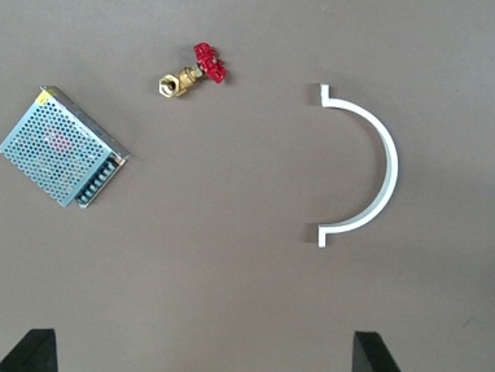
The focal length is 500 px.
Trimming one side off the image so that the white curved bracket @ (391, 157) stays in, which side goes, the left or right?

left

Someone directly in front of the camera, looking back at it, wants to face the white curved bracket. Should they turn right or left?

left

